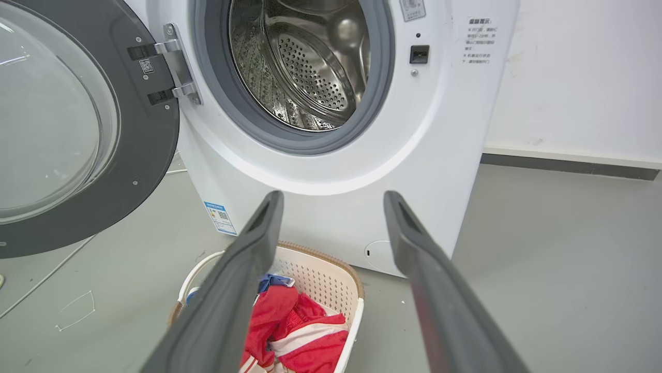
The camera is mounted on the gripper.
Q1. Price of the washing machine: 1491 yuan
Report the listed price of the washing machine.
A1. The washing machine is listed at 1491 yuan.

Q2. In three-dimensional space, how far apart are the small white sticker @ (146,66) and the steel drum @ (305,62)? No need to be exact.
A2. 460 millimetres

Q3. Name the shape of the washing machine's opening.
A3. Round.

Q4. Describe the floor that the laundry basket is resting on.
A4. A smooth grey floor.

Q5. Please give distance of the washing machine @ (321,171) from the metal hinge @ (178,62). No need to be exact.
A5. 328 millimetres

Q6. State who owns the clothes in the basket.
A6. Can't tell from the photo.

